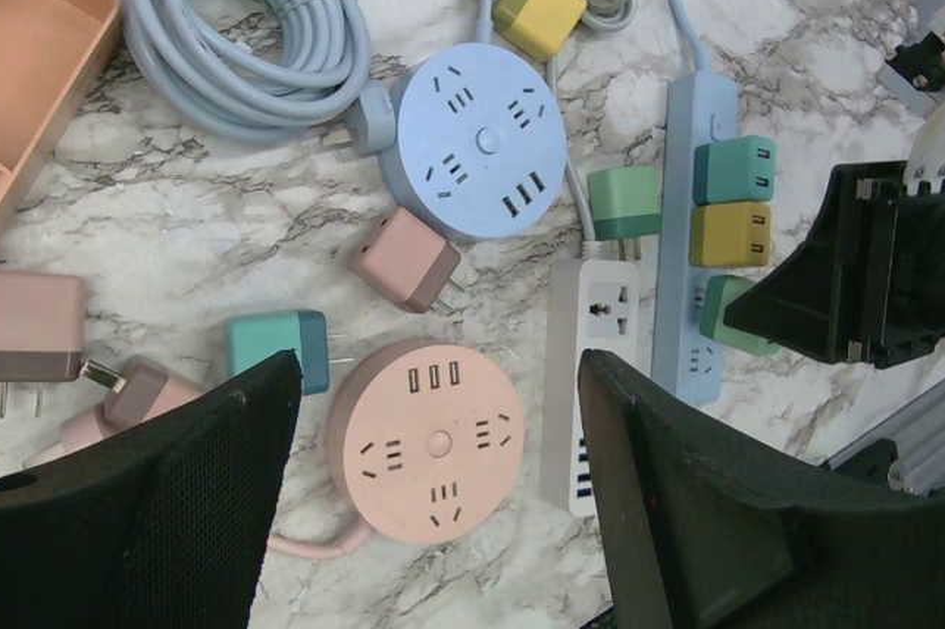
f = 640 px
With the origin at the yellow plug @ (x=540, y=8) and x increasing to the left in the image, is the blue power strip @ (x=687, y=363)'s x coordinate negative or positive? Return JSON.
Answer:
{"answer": "negative"}
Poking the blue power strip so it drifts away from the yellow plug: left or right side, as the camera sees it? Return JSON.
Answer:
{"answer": "left"}
